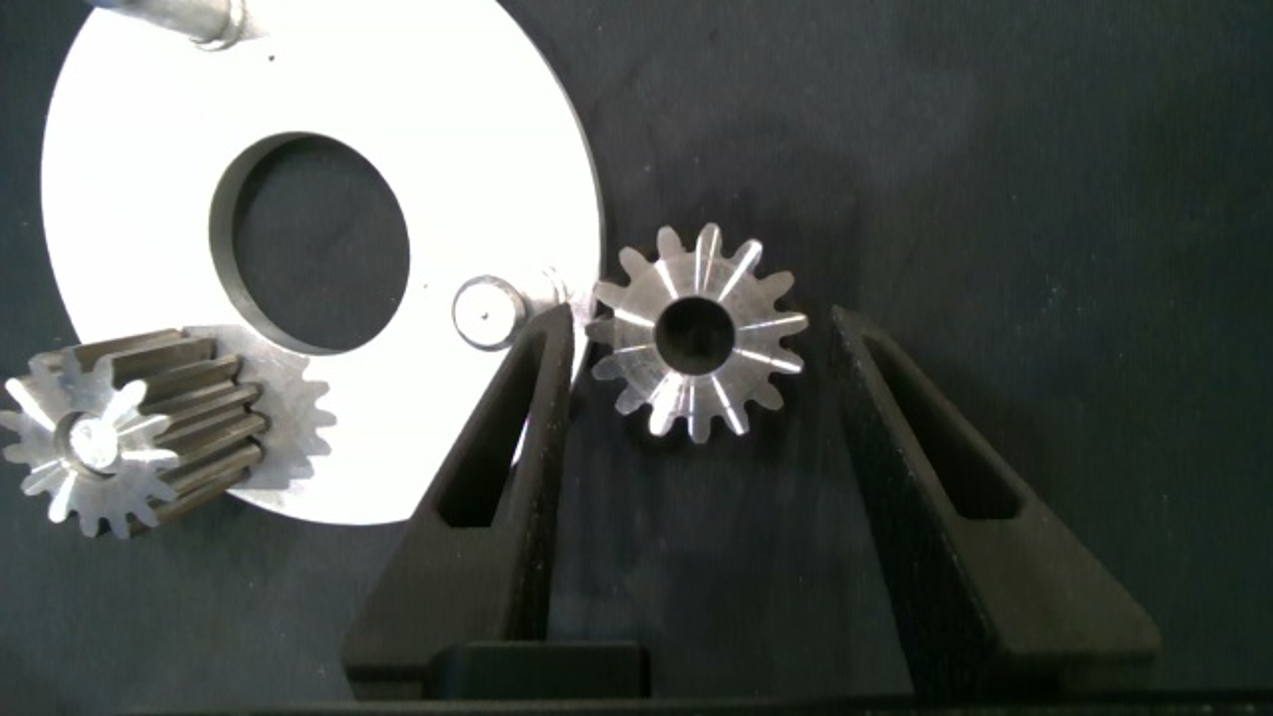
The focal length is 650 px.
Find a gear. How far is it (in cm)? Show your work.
Pixel: (697, 368)
Opposite edges: (682, 417), (718, 229)
Size in the image = √((718 − 682)² + (417 − 229)²) = 191 px
Real size ≈ 3.6 cm
Distance = focal length × real size ÷ size in the image = 650 × 3.6 ÷ 191 = 12.3 cm
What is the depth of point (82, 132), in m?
0.150
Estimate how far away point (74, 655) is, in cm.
19.4
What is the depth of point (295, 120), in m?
0.142
